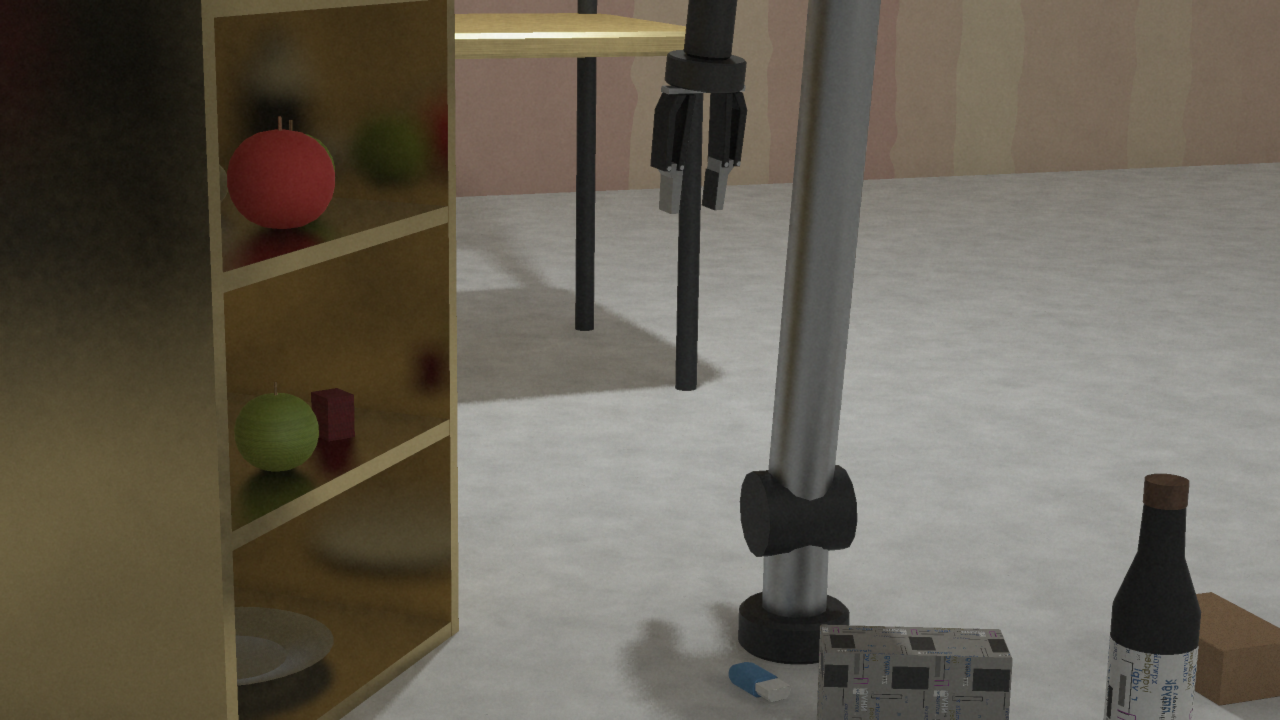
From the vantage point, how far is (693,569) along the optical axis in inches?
71.34

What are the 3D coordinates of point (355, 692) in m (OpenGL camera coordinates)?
(-0.220, -0.257, -1.486)

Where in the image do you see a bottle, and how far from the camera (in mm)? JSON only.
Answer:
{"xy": [1155, 615], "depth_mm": 1310}

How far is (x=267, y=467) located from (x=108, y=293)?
0.677 ft

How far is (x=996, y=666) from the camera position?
139.5 cm

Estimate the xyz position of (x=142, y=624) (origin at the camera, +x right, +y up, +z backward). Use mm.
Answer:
(-344, -183, -1325)

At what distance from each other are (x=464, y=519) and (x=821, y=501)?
1.647 ft

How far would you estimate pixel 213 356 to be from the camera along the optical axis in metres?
1.257

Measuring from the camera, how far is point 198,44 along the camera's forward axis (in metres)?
1.212

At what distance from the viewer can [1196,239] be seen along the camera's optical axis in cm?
371.4

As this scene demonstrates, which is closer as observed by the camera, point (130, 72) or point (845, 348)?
point (130, 72)

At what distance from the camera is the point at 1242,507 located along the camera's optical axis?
2030mm

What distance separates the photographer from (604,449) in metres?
2.209

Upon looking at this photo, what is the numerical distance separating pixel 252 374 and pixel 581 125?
1.184 metres

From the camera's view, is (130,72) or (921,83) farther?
(921,83)

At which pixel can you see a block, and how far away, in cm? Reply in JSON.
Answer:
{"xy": [334, 413], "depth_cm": 151.9}

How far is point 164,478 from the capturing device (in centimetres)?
129.2

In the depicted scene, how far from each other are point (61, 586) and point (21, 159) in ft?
0.983
